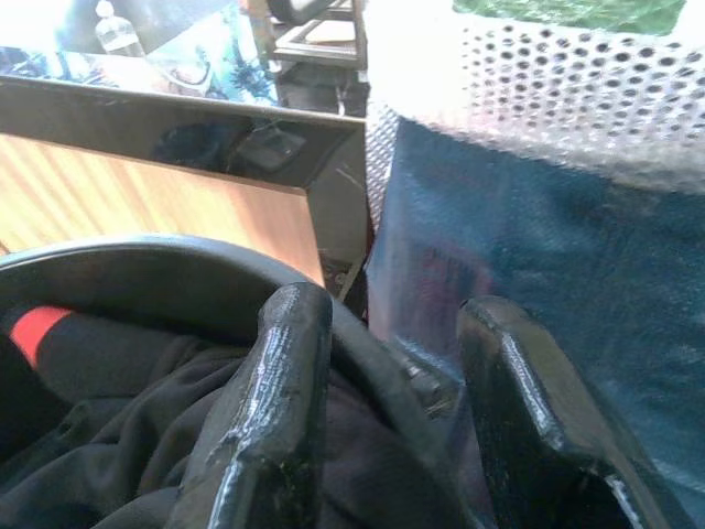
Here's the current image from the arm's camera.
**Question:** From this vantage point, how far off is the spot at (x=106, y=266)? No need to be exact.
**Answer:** 192 mm

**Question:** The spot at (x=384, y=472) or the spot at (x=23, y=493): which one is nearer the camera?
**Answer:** The spot at (x=384, y=472)

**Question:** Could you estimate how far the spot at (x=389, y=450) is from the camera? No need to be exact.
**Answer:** 102 mm

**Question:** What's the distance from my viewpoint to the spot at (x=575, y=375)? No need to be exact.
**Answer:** 66 mm

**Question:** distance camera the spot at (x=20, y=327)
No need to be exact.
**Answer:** 199 mm

